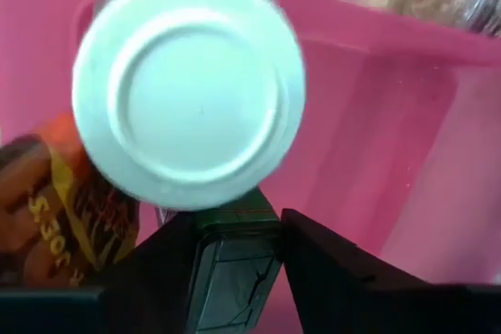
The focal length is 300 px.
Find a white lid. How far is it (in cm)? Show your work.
Location: (189, 68)
Edge pixels: (72, 104), (303, 104)
Size in the image = 303 − 72 = 231 px
Real size ≈ 4.3 cm
Distance from the camera = focal length × real size / size in the image = 300 × 4.3 / 231 = 5.6 cm
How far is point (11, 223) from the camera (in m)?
0.06
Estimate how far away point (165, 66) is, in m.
0.05
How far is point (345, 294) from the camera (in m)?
0.06
